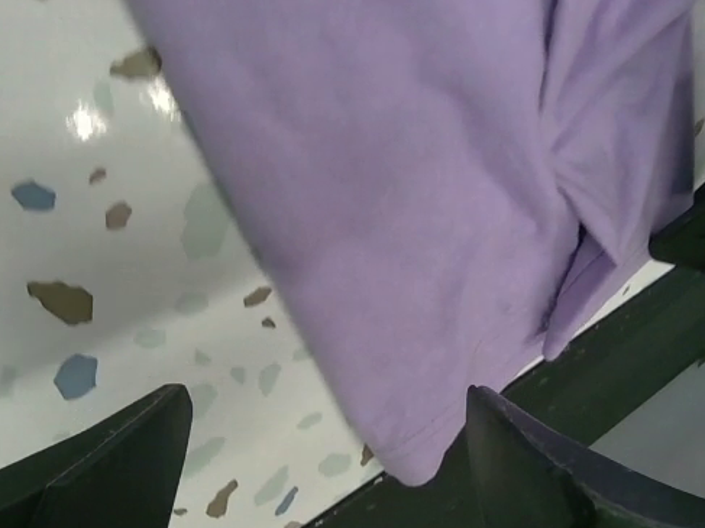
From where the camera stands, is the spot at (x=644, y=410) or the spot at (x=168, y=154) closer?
the spot at (x=168, y=154)
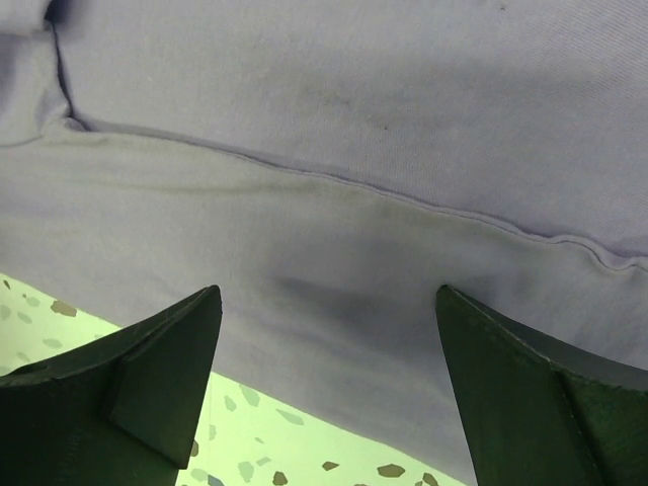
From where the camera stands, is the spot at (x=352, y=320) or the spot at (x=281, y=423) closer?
the spot at (x=352, y=320)
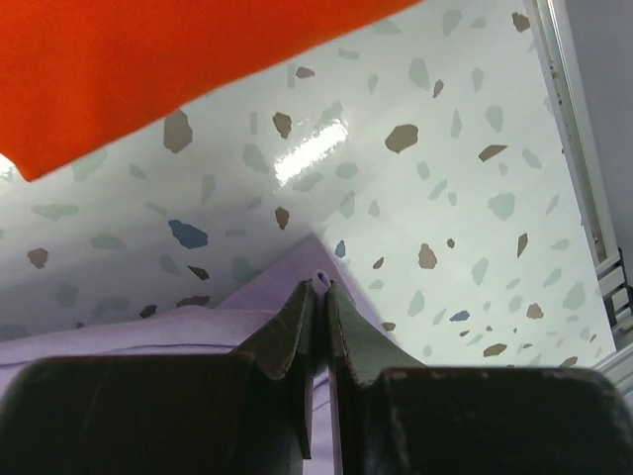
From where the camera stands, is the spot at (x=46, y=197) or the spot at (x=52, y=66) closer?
the spot at (x=52, y=66)
